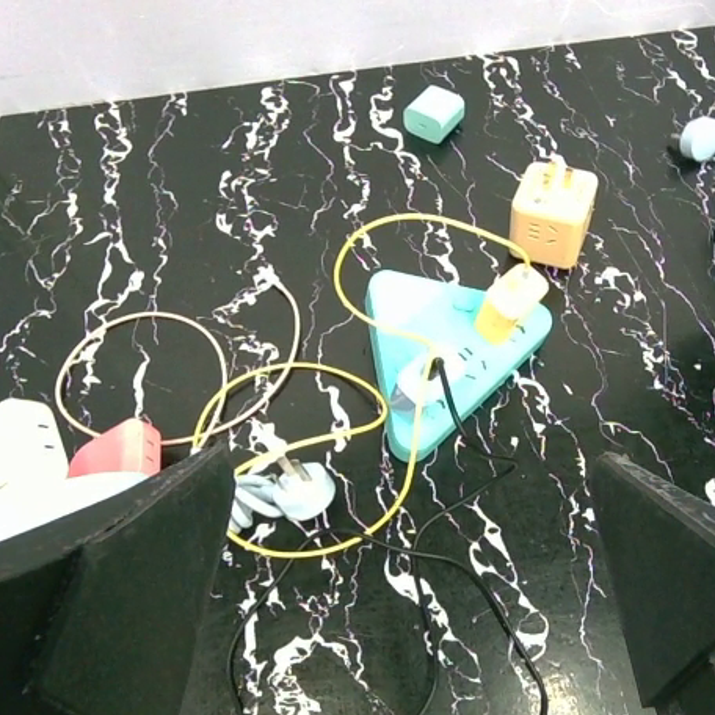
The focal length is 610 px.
Q1. The triangular power strip near (431, 309): still ahead of the fingertips after they advance 10 cm in the direction they face? True or false?
A1. True

Q2. is the yellow plug near (554, 199) more right than the gripper fingers
True or false?
A2. True

Q3. So how far away from us is the yellow plug near (554, 199) in this picture?
A3. 46.2 cm

Q4. Which way is the triangular power strip near (431, 309) from the fingertips, left or right, and how far?
A4. Right 0.7 cm

